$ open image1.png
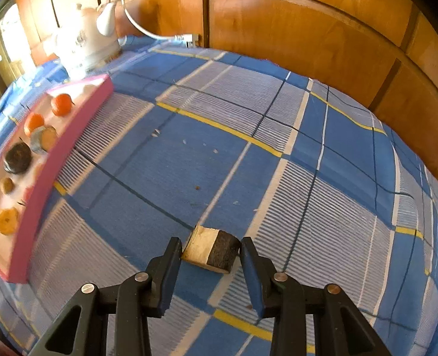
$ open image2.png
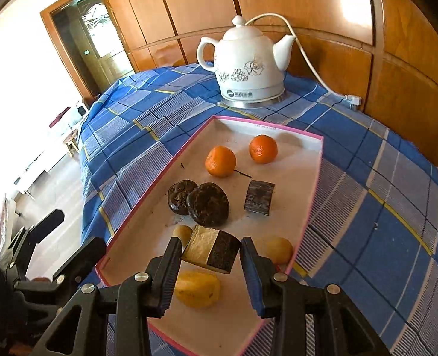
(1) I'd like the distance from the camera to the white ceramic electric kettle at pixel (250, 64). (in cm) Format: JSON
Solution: {"answer_cm": 29.2}
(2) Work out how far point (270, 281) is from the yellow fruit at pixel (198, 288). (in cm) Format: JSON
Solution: {"answer_cm": 9.4}
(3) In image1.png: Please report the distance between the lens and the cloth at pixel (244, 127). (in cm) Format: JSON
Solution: {"answer_cm": 19.9}
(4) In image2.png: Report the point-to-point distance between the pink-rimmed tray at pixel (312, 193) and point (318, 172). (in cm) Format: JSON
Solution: {"answer_cm": 3.1}
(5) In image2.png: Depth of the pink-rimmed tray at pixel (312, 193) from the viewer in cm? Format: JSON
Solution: {"answer_cm": 17.8}
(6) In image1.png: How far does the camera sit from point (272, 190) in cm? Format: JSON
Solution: {"answer_cm": 16.1}
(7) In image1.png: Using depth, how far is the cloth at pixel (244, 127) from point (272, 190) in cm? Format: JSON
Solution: {"answer_cm": 7.9}
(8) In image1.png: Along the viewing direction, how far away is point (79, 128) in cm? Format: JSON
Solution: {"answer_cm": 17.6}
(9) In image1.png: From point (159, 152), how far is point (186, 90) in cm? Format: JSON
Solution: {"answer_cm": 11.2}
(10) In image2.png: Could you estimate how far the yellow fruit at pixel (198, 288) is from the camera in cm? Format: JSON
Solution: {"answer_cm": 13.9}
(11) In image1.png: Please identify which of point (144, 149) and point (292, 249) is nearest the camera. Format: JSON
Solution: {"answer": "point (292, 249)"}
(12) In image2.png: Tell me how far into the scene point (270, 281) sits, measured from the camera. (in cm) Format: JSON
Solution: {"answer_cm": 7.2}
